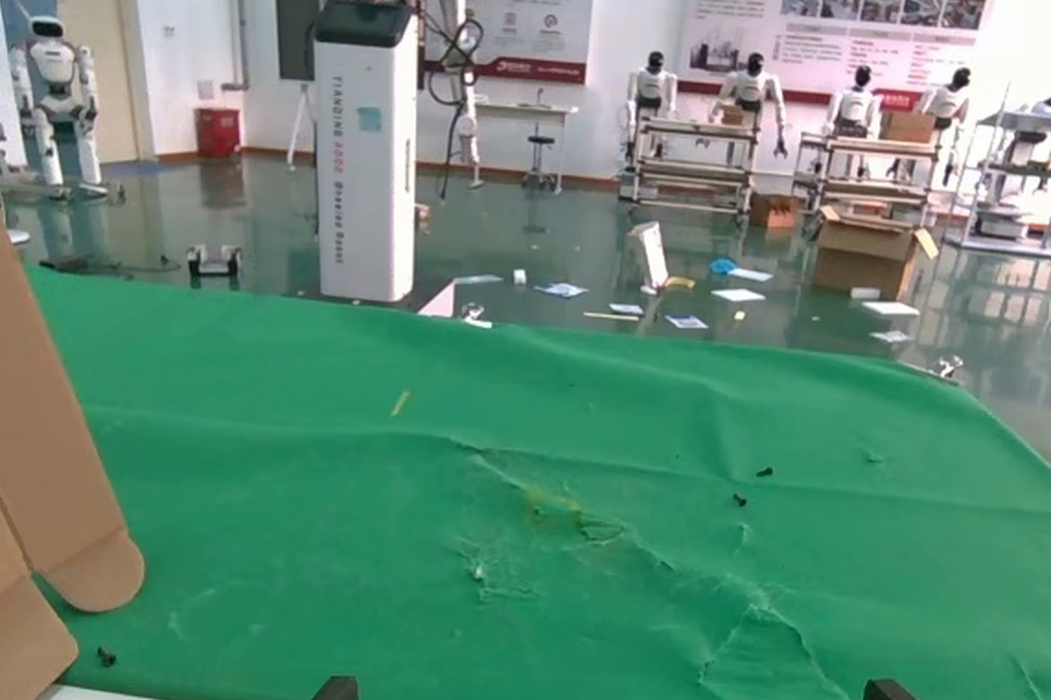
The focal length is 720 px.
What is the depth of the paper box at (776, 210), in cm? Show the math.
Real span: about 41.2 cm
Opposite edges: (751, 210), (797, 210)
Span in the image = 797 - 751 = 46 px
Distance = focal length * real span / span in the image = 720 * 41.2 / 46 = 644.9 cm
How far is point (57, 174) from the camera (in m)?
5.192
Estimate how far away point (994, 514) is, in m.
0.522
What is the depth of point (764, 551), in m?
0.456
